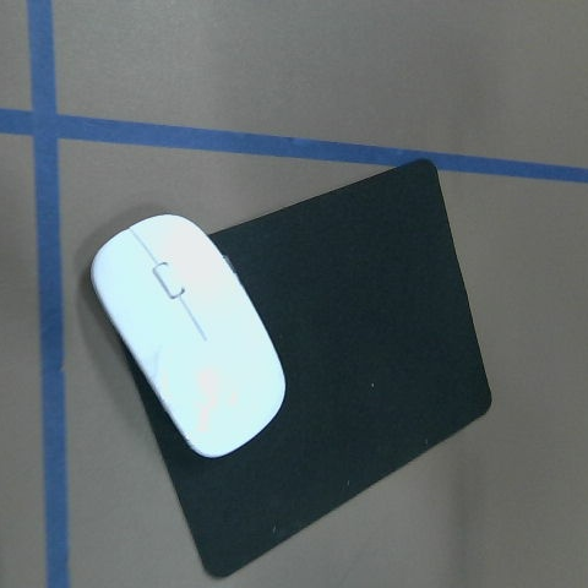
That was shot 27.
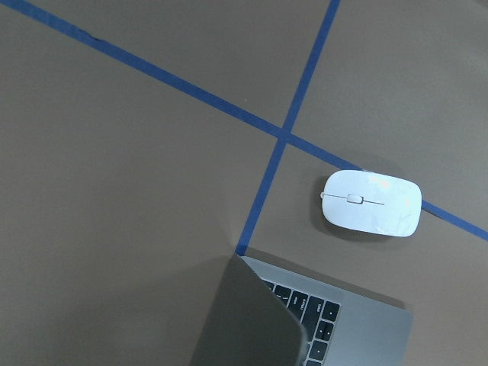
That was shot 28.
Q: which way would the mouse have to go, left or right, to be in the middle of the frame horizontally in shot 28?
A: left
